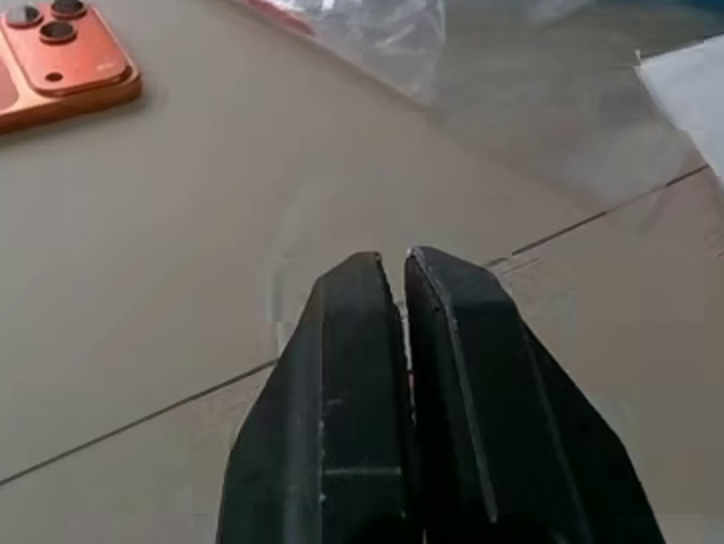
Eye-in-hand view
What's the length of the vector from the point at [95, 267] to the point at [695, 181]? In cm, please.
21.9 cm
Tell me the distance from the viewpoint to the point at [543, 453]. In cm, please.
6.6 cm
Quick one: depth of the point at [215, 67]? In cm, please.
33.1 cm
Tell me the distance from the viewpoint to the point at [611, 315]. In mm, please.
252 mm
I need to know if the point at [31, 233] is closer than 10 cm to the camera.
No
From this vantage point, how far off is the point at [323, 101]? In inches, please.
12.6 in
